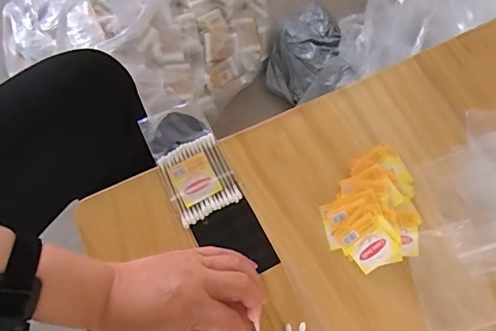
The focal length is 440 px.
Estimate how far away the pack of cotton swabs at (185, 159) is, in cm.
44.4
